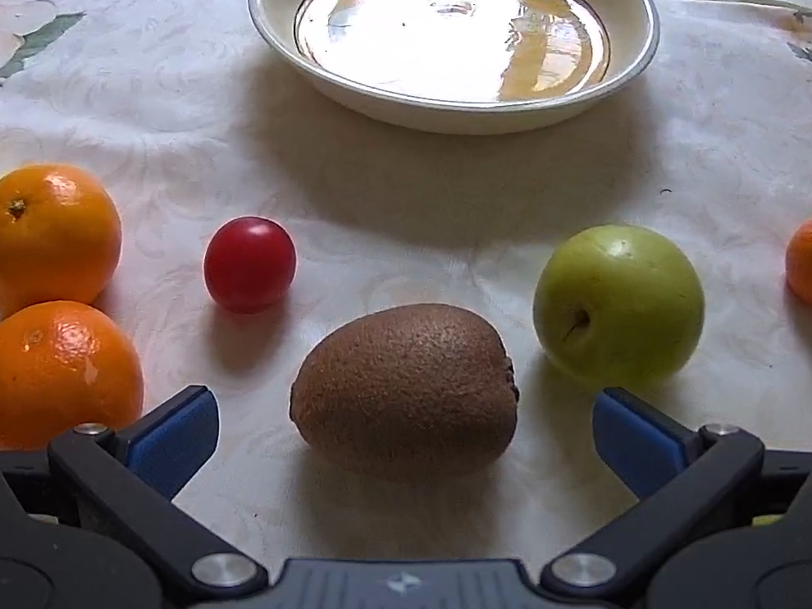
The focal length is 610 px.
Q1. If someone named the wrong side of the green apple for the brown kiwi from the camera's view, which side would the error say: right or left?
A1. Right.

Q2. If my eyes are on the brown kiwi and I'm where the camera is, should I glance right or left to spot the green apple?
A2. Right.

